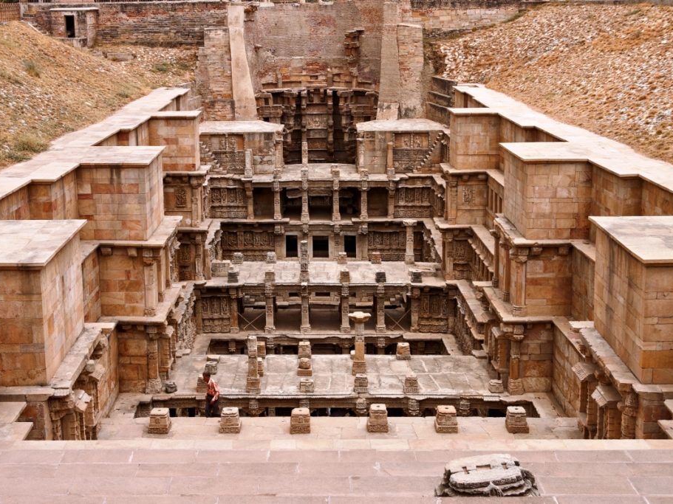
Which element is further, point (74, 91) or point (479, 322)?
point (74, 91)

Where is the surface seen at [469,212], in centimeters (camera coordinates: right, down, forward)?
(424, -127, 2918)

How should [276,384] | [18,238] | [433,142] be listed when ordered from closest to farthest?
1. [18,238]
2. [276,384]
3. [433,142]

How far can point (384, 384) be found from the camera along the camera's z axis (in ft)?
71.9

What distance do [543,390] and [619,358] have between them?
665 cm

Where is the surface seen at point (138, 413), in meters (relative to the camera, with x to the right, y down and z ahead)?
(-4.49, 3.67, 20.68)

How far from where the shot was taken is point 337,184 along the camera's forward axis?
35.1 m

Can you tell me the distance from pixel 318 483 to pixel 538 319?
11.0 meters

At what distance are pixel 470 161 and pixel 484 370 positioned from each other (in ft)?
26.6

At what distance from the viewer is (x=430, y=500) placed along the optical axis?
10114 mm

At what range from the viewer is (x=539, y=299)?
20492mm

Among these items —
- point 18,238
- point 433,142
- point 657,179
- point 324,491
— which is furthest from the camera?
point 433,142

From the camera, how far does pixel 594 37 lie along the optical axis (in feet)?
120

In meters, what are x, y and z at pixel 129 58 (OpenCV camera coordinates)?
(-9.99, -9.35, 44.01)

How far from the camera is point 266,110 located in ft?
146

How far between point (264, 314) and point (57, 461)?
20514 mm

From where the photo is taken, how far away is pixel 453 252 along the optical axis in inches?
1160

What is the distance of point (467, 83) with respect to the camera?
128ft

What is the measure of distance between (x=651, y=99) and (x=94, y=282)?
53.4ft

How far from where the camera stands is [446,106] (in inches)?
1514

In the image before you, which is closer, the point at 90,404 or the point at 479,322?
the point at 90,404

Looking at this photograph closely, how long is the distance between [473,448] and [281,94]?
3539cm

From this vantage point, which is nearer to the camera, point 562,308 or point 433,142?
point 562,308
